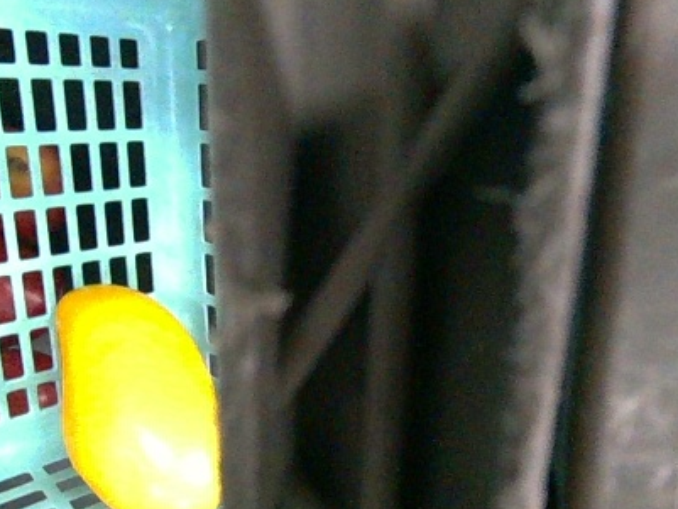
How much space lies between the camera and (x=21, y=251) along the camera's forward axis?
297mm

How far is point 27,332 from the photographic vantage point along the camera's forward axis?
30.7 centimetres

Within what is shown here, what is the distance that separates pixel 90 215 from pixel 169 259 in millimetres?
44

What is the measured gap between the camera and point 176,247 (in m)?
0.343

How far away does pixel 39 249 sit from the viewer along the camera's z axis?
301 millimetres

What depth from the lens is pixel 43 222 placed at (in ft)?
0.992

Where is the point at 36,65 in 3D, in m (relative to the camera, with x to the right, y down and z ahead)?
(-0.124, -0.077, 0.287)

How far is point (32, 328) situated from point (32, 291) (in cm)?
1.7

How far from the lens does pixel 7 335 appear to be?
303 millimetres

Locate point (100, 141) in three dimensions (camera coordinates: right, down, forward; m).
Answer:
(-0.106, -0.050, 0.309)

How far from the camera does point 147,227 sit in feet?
1.099

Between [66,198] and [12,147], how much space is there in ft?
0.099

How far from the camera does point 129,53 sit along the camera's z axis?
312 mm

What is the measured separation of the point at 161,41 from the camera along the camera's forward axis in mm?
322

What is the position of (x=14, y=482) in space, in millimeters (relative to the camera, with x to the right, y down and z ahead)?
(-149, 104, 303)
